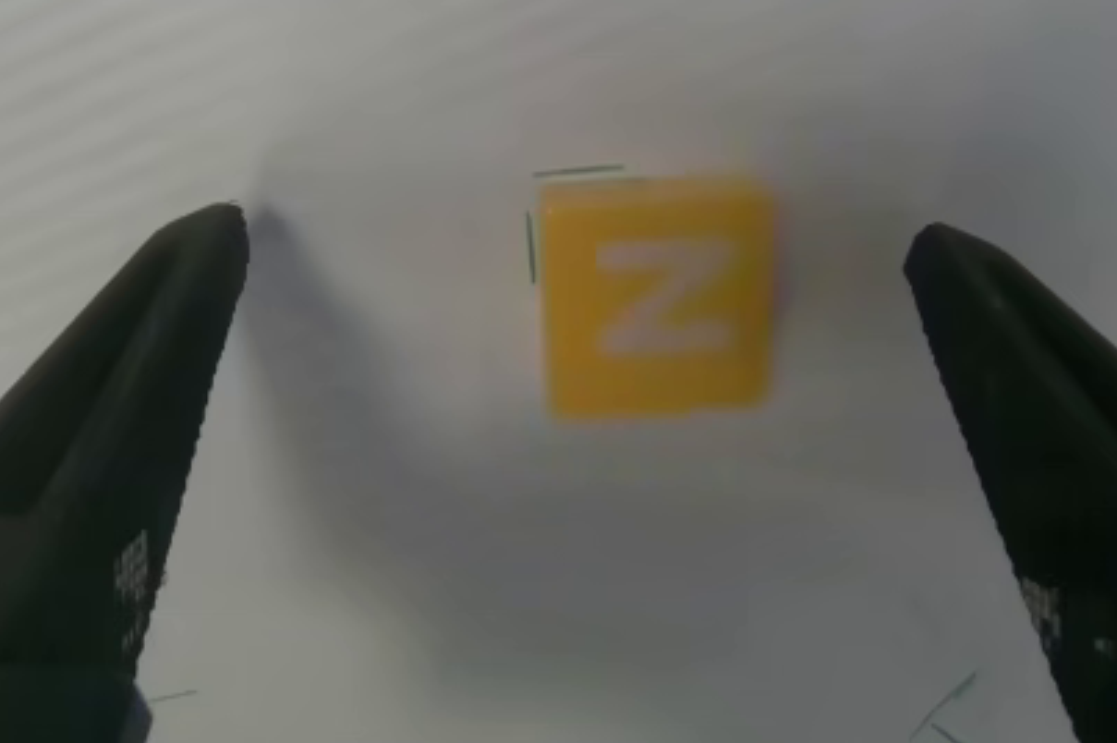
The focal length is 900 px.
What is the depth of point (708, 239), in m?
0.114
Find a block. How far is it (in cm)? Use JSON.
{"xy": [658, 242], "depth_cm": 11.4}
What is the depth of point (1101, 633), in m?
0.085
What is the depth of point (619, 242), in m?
0.115
